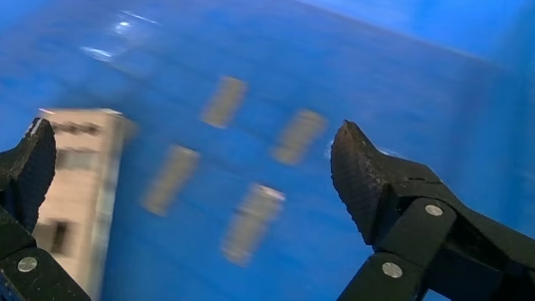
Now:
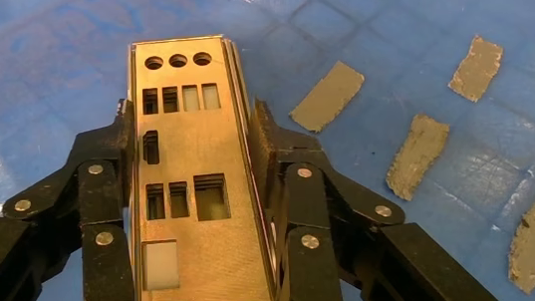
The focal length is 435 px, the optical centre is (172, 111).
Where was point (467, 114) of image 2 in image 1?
[219, 137]
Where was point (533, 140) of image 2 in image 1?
[263, 148]
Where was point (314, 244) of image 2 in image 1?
on the gripper
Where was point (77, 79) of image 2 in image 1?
out of view
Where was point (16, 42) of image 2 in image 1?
out of view
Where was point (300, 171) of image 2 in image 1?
on the gripper
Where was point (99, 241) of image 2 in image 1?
on the gripper
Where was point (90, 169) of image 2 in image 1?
on the gripper
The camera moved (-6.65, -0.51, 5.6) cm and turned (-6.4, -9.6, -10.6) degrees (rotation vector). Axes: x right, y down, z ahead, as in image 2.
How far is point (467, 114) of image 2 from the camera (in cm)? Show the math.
Match in image 1: (219, 137)
Lens distortion: small
Without the rotation = (219, 137) rotated by (6.4, 9.6, 10.6) degrees = (293, 104)
Parallax in x = 293 - 467 = -174 px
Pixels from centre = 293 - 172 = 121 px
Depth = (focal length * move right - pixels from centre * move ahead) / parallax = (435 * (-6.65) - 121 * 5.6) / (-174) = (-2892.75 - 677.6) / (-174) = -3570.35 / (-174) = 20.5 cm
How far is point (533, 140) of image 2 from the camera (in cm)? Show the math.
Match in image 1: (263, 148)
Lens distortion: small
Without the rotation = (263, 148) rotated by (6.4, 9.6, 10.6) degrees = (337, 124)
Parallax in x = 337 - 533 = -196 px
Pixels from centre = 337 - 172 = 165 px
Depth = (focal length * move right - pixels from centre * move ahead) / parallax = (435 * (-6.65) - 165 * 5.6) / (-196) = (-2892.75 - 924) / (-196) = -3816.75 / (-196) = 19.5 cm
